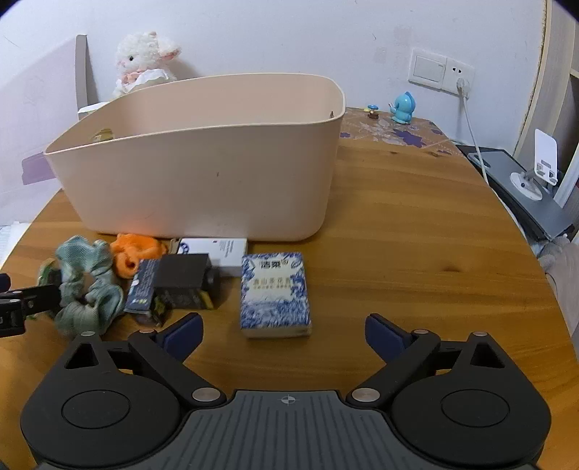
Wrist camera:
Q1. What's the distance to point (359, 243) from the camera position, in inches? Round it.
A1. Approximately 10 inches.

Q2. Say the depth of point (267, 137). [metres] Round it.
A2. 0.16 metres, roughly.

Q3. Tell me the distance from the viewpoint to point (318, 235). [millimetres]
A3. Maybe 257 millimetres.

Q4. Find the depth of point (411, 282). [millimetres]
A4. It's about 219 millimetres away.

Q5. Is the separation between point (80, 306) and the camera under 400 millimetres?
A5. Yes

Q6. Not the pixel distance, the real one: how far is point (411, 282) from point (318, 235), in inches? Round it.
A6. I'd say 4 inches.

